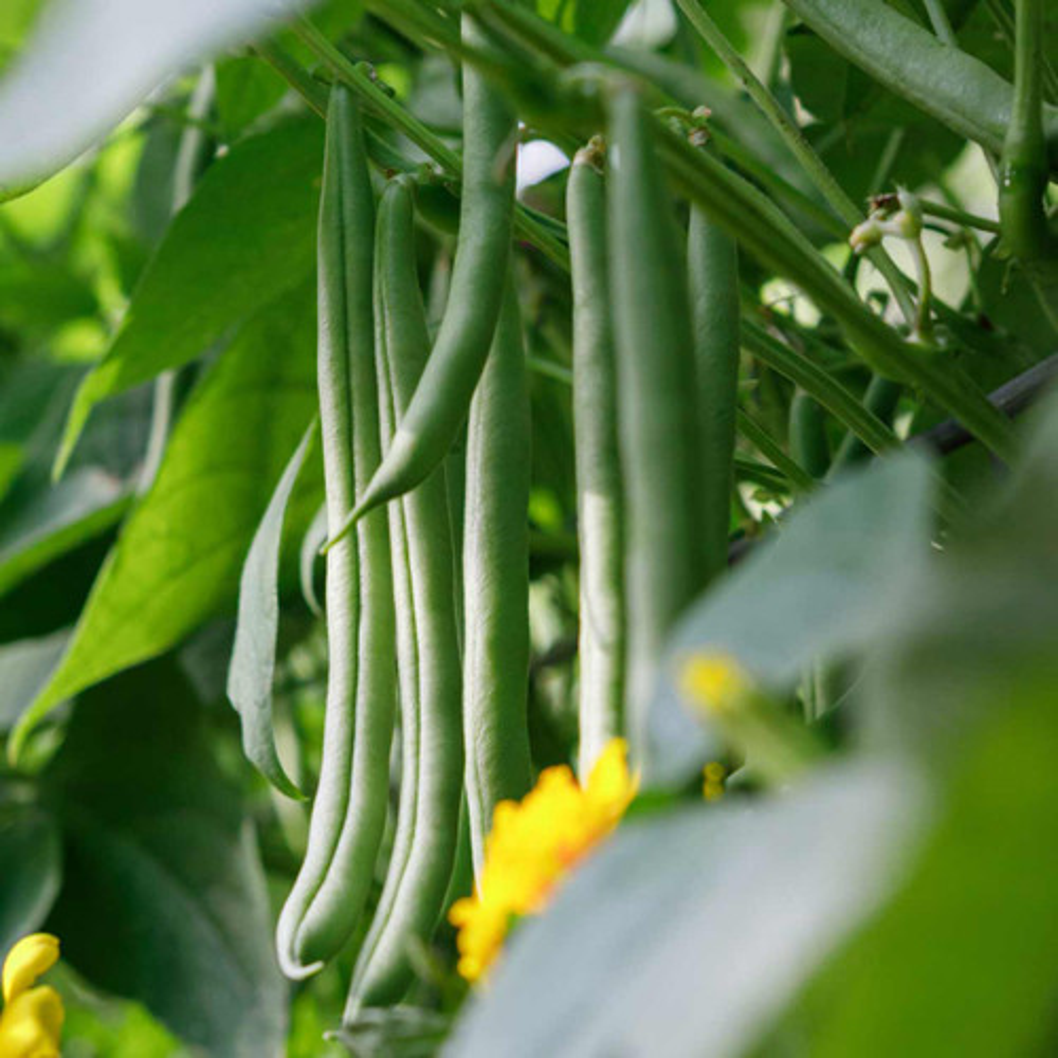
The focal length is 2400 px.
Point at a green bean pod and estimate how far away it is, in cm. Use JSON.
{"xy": [348, 576], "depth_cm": 38.8}
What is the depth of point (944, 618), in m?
0.235
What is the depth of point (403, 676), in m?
0.383
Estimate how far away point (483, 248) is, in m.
0.376
